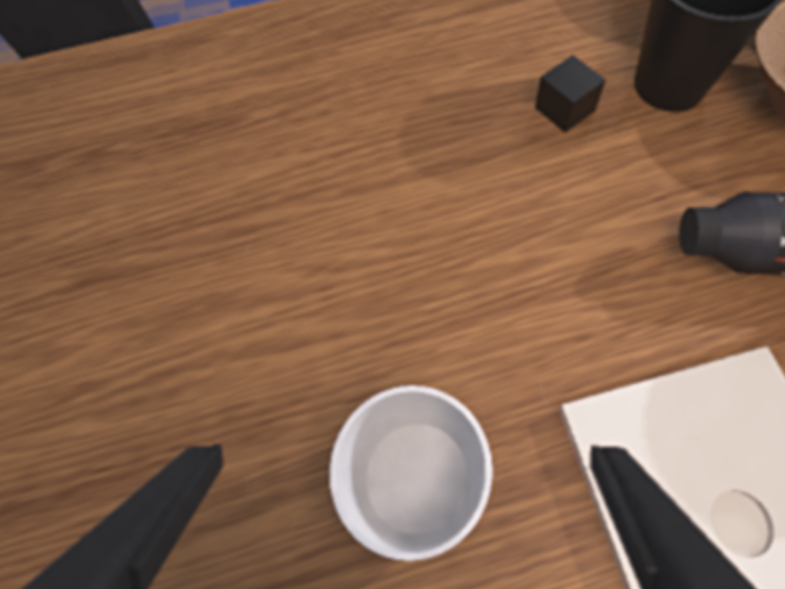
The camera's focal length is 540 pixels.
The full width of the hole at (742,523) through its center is 3.0 cm.
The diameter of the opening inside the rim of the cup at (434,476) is 6.8 cm.
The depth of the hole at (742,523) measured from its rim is 0.6 cm.
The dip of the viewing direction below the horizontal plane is 66 deg.
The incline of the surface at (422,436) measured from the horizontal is 1 deg.
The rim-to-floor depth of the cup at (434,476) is 4.7 cm.
